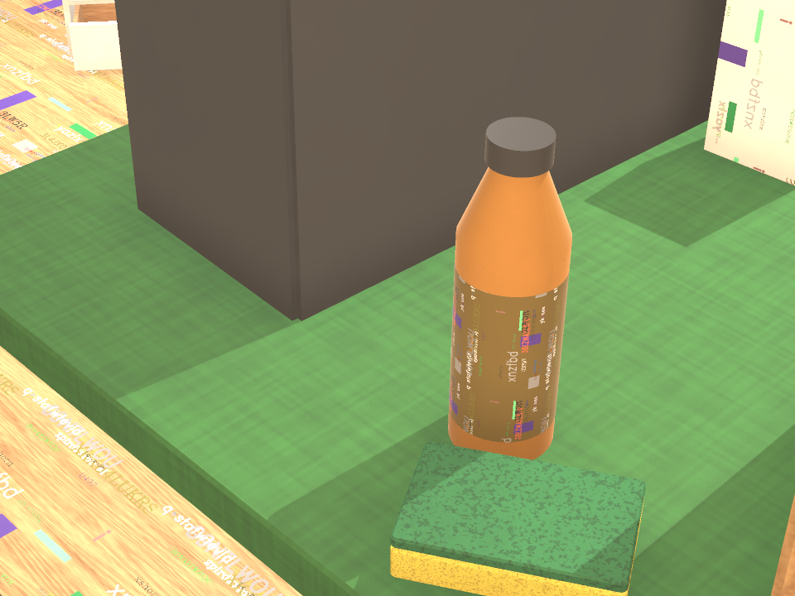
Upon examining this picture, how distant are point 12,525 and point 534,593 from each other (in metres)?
1.215

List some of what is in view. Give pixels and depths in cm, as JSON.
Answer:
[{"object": "bottle", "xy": [509, 297], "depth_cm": 62.7}]

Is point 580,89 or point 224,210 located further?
point 580,89

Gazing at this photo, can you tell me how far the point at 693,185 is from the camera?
0.899 metres

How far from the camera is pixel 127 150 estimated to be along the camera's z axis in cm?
92.9

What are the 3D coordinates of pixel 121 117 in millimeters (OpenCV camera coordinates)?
(-489, -319, 2521)

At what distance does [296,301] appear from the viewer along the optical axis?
0.774m

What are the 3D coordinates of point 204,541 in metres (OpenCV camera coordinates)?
(-0.228, 0.287, 1.675)

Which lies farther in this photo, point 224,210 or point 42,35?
point 42,35

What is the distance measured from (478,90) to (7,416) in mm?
1230

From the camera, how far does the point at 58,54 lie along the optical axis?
2726mm

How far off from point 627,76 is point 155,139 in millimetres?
293

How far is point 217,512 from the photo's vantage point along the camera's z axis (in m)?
0.683

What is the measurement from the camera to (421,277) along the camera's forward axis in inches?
32.02

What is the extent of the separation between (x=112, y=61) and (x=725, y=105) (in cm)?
190.6

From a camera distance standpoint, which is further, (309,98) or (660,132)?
(660,132)

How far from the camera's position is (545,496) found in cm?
63.1

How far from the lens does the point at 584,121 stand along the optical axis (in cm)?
87.3
